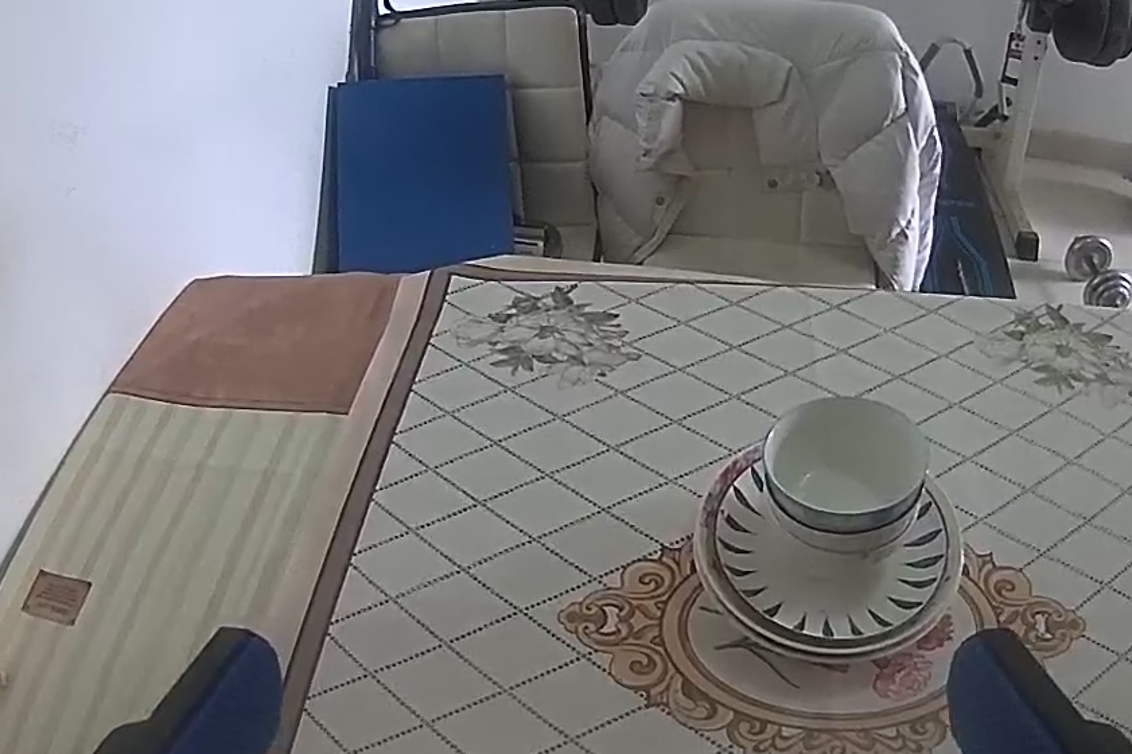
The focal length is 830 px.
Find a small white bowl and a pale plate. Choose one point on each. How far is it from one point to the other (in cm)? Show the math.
Small white bowl: at (840, 458), depth ≈ 57.6 cm
Pale plate: at (817, 605), depth ≈ 57.2 cm
Difference in the image plane ≈ 10.7 cm
Depth difference = 57.6 − 57.2 = 0.4 cm
Distance = √(difference in the image plane² + depth difference²) = √(10.7² + 0.4²) = 10.7 cm
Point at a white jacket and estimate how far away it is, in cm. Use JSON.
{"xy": [832, 82], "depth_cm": 119.9}
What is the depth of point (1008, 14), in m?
2.010
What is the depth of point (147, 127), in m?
0.828
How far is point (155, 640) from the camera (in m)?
0.603
